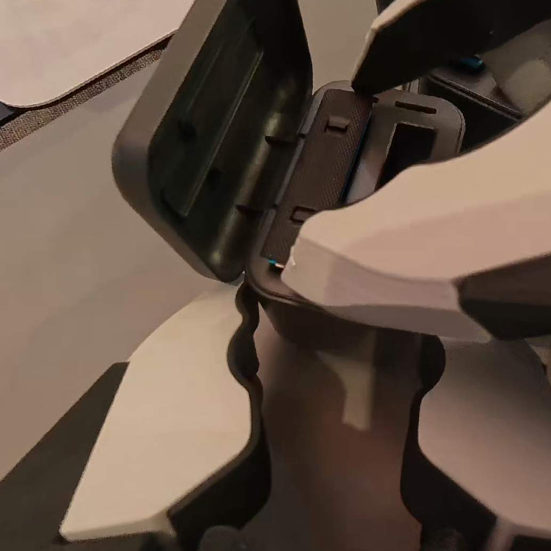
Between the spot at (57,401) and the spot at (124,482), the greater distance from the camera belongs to the spot at (57,401).
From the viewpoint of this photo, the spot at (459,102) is 13.1 centimeters away.
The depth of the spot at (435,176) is 6.1 centimeters.
